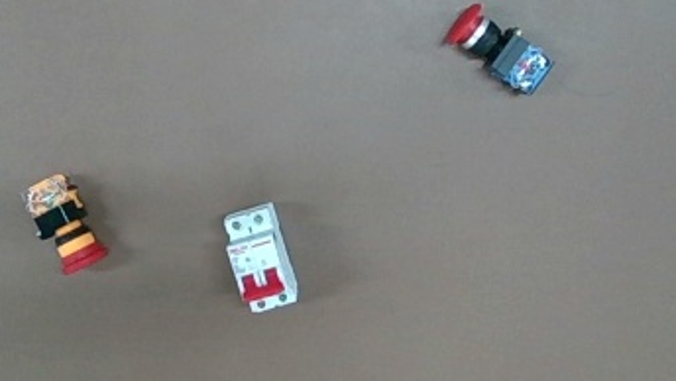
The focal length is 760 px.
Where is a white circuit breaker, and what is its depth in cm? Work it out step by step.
Position in the image: (258, 248)
Edge pixels: (245, 211), (273, 307)
Size in the image = √((273 − 245)² + (307 − 211)²) = 100 px
Physical size ≈ 7.6 cm
Distance from the camera = focal length × physical size ÷ size in the image = 760 × 7.6 ÷ 100 = 57.8 cm
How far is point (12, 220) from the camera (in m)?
0.628
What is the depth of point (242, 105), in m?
0.619
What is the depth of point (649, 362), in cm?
62.9
